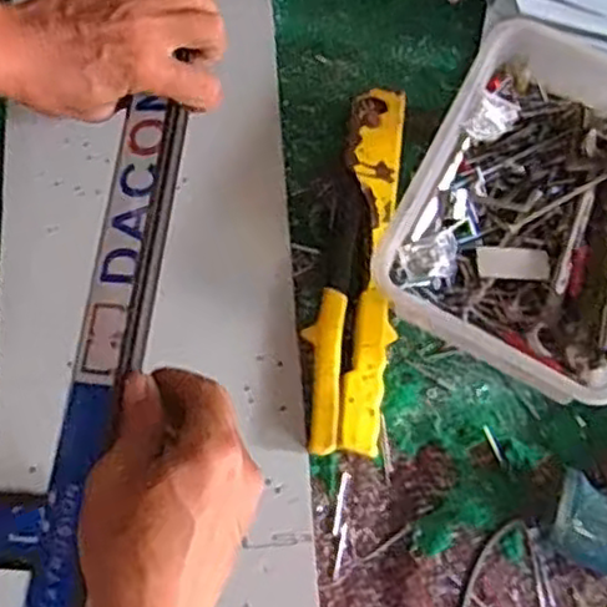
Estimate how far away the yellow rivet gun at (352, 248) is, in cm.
55.2
